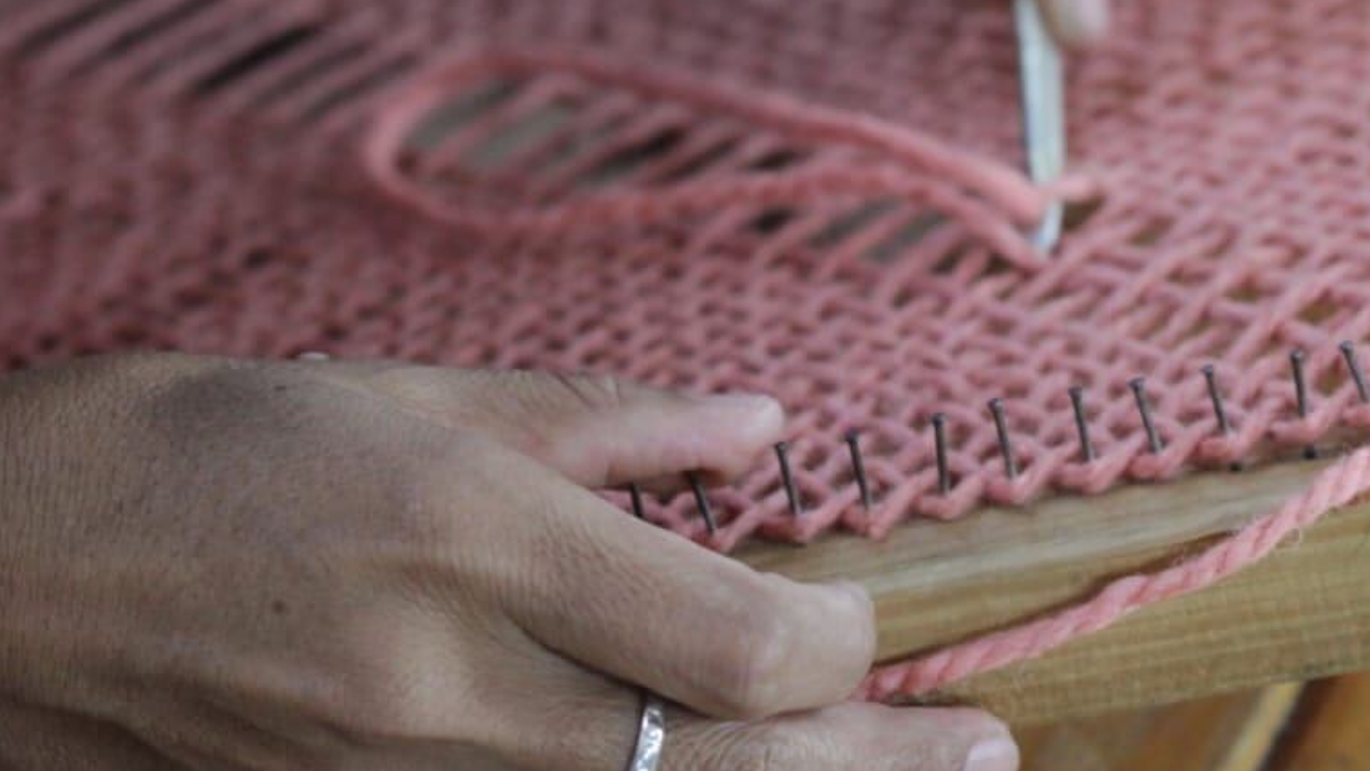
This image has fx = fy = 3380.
Give me the depth of the loop of pink yarn seen at x=768, y=109.
A. 21 inches B. 36 inches
A
Tell me the distance from the camera to pixel x=1338, y=17.
A. 5 inches B. 3 inches C. 21 inches D. 10 inches
C
Tell me how far into the scene pixel x=938, y=632 sits, measured from the camera.
A. 68 inches B. 17 inches C. 34 inches
B
I want to know how far pixel x=686, y=462 is from the camera.
A. 9 inches B. 17 inches
B
Is it more than 9.5 inches from the camera to pixel x=581, y=712?
A. No B. Yes
B
Estimate, in the real 3D scene, the distance from the loop of pink yarn seen at x=768, y=109 to pixel x=581, y=712.
A. 18 inches B. 12 inches C. 8 inches D. 6 inches
D
